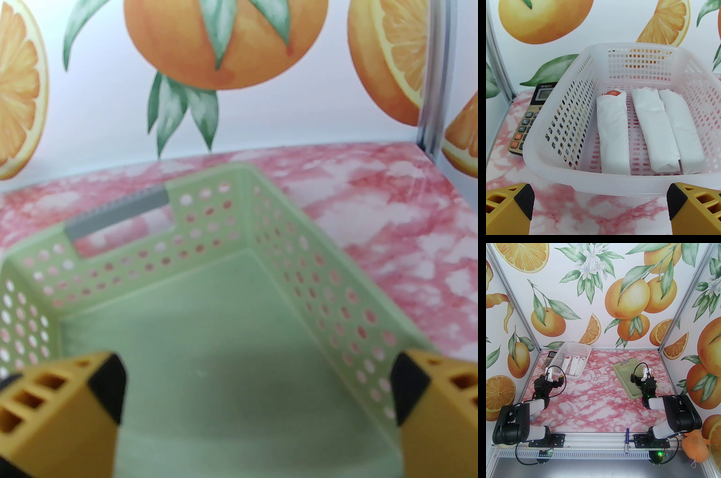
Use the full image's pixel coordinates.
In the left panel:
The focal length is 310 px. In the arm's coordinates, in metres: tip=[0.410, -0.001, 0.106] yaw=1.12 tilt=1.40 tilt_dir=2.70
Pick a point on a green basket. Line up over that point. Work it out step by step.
Green basket: at (202, 327)
Where the gripper would land: (273, 440)
Offset right in the image ≈ -0.049 m
Offset up in the image ≈ 0.085 m
Image right, in the arm's axes = (cos(yaw), sin(yaw)) = (cos(1.12), sin(1.12)) = (0.436, 0.900)
Image up, in the arm's axes = (-sin(yaw), cos(yaw)) = (-0.900, 0.436)
Move = offset right × image right + offset up × image up = -0.049 × (0.436, 0.900) + 0.085 × (-0.900, 0.436) = (-0.098, -0.007) m
Target = tip + move = (0.410, -0.001) + (-0.098, -0.007) = (0.312, -0.008) m
Distance to move = √((-0.098)² + (-0.007)²) = 0.098 m
Lined up to begin with (within 0.02 m)? 0.098 ≥ 0.02, so no
